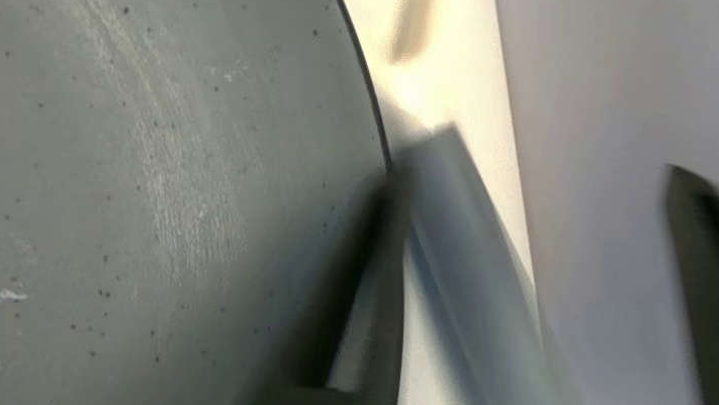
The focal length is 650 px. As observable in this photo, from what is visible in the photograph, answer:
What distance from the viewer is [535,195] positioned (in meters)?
0.197

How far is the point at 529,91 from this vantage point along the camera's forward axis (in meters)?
0.198

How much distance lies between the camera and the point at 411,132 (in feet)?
0.561

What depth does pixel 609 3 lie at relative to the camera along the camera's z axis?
0.580 feet

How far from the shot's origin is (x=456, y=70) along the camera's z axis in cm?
18.7

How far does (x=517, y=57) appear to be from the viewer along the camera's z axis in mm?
201

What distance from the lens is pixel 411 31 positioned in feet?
0.578
